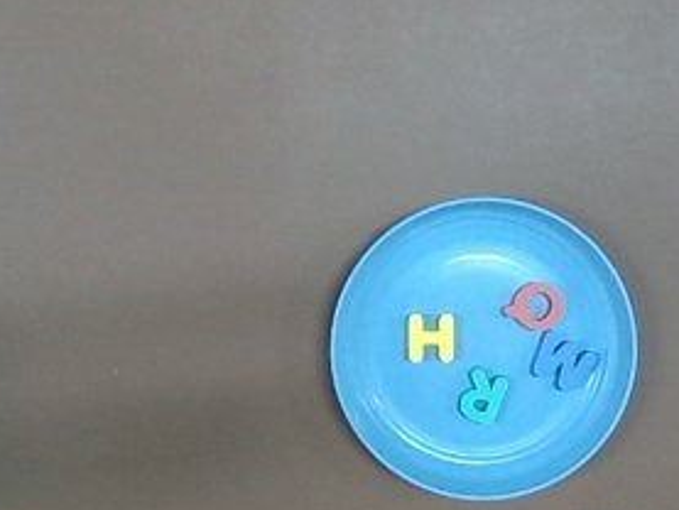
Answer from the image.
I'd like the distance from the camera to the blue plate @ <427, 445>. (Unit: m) I'd say 0.637 metres.
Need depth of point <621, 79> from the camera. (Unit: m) The camera is 0.615 metres from point <621, 79>.
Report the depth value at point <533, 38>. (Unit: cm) It's roughly 61.5 centimetres from the lens.
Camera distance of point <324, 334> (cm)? Close to 64.0 centimetres.
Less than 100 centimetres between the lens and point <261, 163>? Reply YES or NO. YES
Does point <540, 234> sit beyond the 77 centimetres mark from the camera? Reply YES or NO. NO
